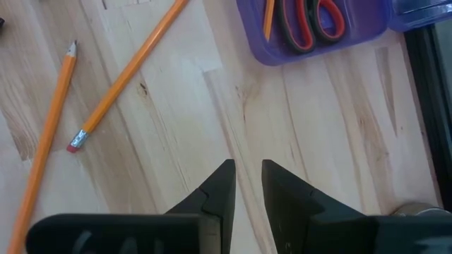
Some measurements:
Would the gripper still be short of the scissors at (314, 32) after advancing 70 millimeters in the direction it points?
Answer:
Yes
How far should the hand move laterally to line up with the scissors at (314, 32)?
Answer:
Right by 76 millimeters
Sideways distance, fingertips to the pencil at (38, 166)?
Answer:
Left by 153 millimeters
Tell me the along-axis distance from the gripper's tips to the pencil at (38, 166).
Answer:
Roughly 55 millimeters
